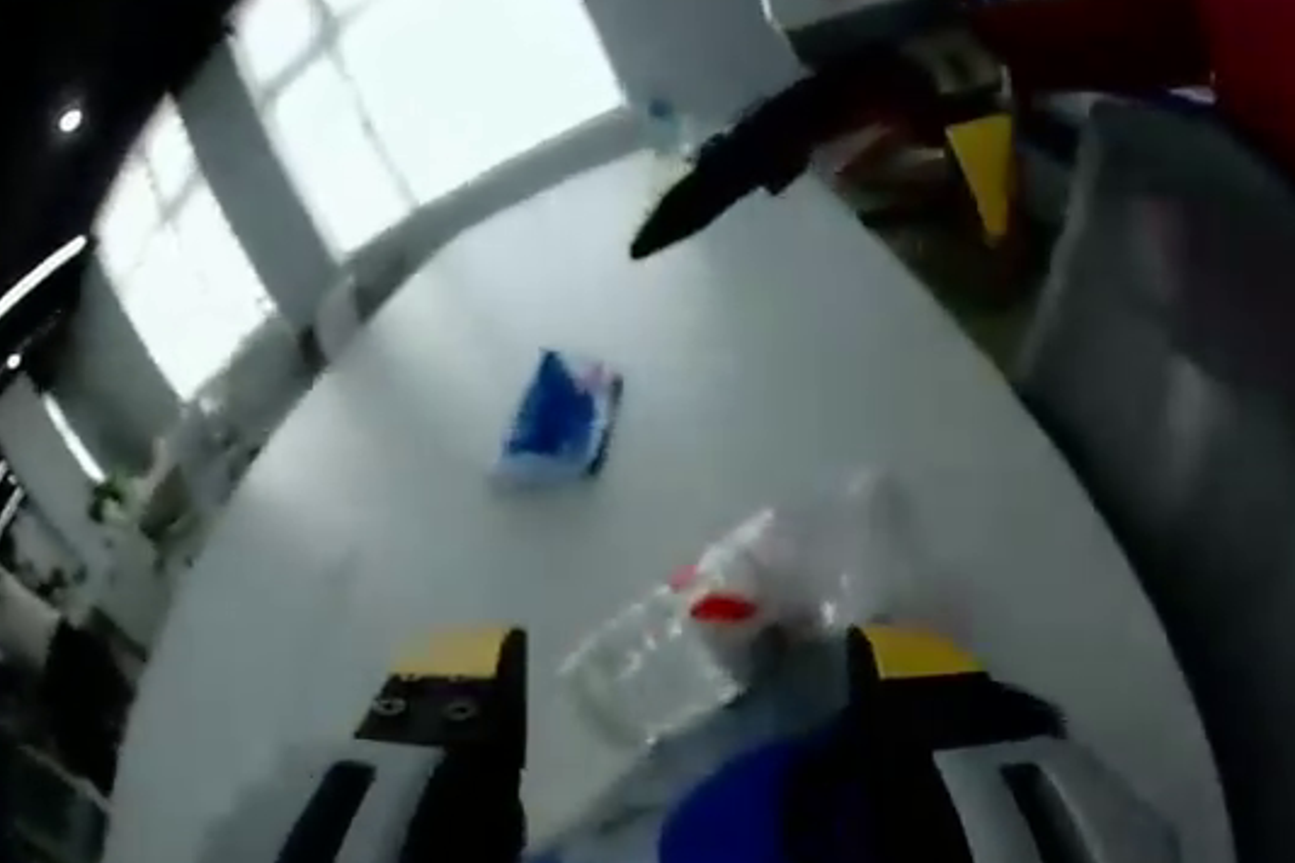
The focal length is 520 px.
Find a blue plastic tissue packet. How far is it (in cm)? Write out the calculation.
Pixel: (556, 442)
Opposite edges: (517, 409), (607, 439)
Apparent size = √((607 − 517)² + (439 − 409)²) = 95 px
True size ≈ 7.7 cm
Distance from the camera = focal length × true size ÷ apparent size = 520 × 7.7 ÷ 95 = 42.1 cm
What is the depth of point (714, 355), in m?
0.44
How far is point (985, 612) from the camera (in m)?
0.19
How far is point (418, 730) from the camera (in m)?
0.07
